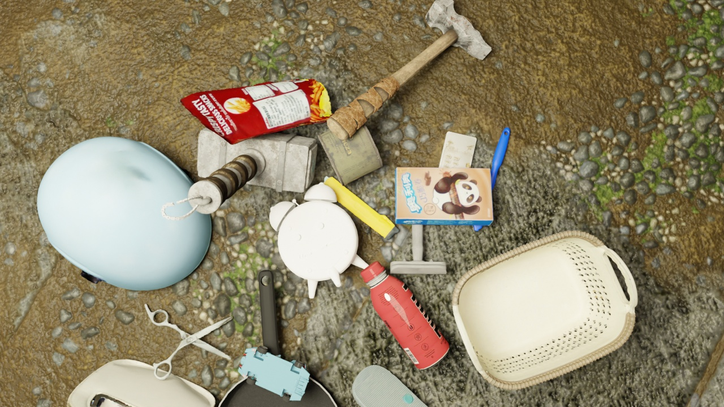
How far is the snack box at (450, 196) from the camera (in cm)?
82.3
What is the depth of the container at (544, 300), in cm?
77.1
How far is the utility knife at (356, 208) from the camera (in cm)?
85.5
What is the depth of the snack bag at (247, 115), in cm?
79.8
